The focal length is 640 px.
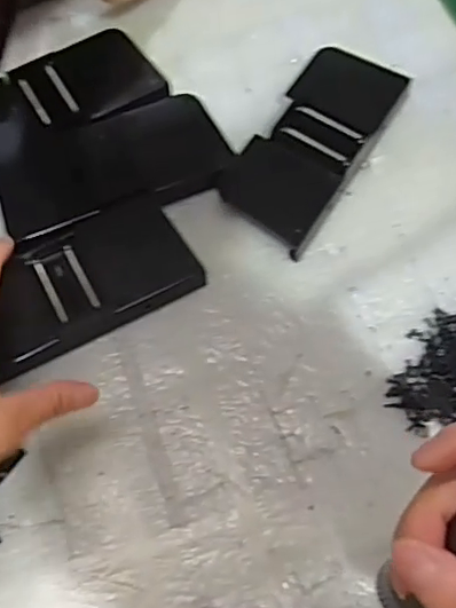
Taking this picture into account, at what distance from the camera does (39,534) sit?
35.8 centimetres

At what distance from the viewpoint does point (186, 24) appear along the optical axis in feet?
1.742

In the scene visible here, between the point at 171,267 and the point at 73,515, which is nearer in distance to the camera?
the point at 73,515

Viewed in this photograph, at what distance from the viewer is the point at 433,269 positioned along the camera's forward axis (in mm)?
440

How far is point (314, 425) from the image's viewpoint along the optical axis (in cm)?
39.1

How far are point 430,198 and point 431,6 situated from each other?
17.9 centimetres

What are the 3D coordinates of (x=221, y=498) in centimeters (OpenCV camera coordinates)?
(-0.4, 11.4, 36.9)

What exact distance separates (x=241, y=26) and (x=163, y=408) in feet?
1.051

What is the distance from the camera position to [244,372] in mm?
404

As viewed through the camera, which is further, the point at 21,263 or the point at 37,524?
the point at 21,263

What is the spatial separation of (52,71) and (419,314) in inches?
12.22

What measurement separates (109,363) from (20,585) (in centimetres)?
14.1

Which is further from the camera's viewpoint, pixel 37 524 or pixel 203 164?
pixel 203 164

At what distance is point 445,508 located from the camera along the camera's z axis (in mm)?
227

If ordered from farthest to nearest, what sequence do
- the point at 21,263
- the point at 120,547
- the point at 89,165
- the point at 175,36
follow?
the point at 175,36 → the point at 89,165 → the point at 21,263 → the point at 120,547

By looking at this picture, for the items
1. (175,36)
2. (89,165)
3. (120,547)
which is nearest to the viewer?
(120,547)

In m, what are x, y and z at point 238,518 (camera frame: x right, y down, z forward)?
(0.006, 0.124, 0.365)

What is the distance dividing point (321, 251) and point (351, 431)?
12.6 cm

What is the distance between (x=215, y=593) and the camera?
1.147ft

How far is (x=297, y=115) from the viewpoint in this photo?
458 mm

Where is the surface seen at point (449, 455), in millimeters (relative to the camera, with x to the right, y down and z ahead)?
(73, 50, 214)

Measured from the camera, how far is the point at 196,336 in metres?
0.415

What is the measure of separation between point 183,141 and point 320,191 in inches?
4.00
